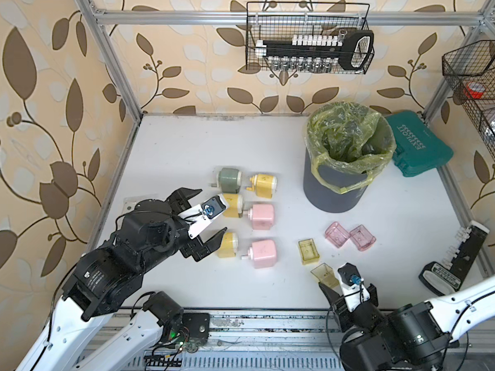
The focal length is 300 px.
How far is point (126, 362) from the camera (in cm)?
58.1
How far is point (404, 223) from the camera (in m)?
0.91
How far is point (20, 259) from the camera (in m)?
0.68
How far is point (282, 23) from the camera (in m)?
0.93
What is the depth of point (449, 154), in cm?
105.3
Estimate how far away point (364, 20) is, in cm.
91.3
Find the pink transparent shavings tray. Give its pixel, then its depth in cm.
(335, 232), 91.4 cm
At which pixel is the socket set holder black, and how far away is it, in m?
(350, 50), 0.848 m
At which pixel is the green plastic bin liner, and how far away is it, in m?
(347, 143), 0.905 m
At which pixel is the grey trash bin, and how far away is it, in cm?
(328, 199), 98.1 cm
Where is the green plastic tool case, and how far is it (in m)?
(420, 148), 1.056 m
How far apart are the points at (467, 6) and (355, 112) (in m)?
0.49
